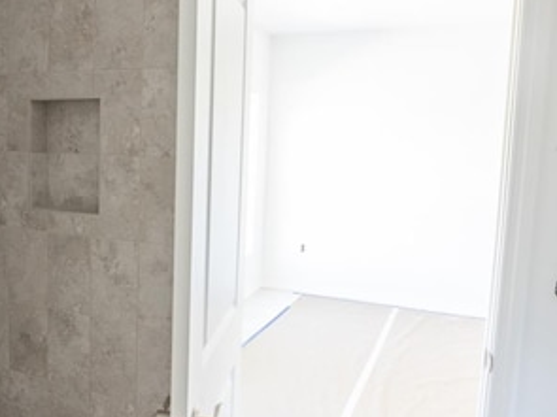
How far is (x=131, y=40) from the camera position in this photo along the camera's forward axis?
70.9 inches

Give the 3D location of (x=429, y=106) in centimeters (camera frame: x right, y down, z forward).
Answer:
(135, -97, 552)

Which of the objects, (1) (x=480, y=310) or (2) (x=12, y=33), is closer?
(2) (x=12, y=33)

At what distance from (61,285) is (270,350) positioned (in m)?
2.52

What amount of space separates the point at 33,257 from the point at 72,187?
1.06ft

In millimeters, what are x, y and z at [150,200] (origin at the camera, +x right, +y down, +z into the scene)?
(-455, -27, 1838)

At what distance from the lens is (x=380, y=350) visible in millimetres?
4415

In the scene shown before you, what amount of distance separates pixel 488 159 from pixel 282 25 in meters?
2.25

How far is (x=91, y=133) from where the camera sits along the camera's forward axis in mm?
1947

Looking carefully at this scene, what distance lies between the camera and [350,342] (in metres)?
4.53

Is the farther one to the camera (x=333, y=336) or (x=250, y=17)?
(x=333, y=336)

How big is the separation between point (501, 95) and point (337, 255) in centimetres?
208

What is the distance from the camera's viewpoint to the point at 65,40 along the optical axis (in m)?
1.85

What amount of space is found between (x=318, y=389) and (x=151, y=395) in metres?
1.93

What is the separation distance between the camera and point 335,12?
472cm

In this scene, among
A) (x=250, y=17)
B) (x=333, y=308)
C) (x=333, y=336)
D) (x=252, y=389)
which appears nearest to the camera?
(x=250, y=17)

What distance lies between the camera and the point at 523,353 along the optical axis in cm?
168

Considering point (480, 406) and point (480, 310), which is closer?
point (480, 406)

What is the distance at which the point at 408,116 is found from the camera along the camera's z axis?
18.3 feet

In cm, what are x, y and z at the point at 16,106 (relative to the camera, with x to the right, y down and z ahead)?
(-103, -40, 193)

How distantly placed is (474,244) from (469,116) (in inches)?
46.7

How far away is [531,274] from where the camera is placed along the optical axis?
166 centimetres

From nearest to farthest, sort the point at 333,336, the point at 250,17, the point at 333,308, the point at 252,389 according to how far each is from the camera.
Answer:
the point at 250,17
the point at 252,389
the point at 333,336
the point at 333,308
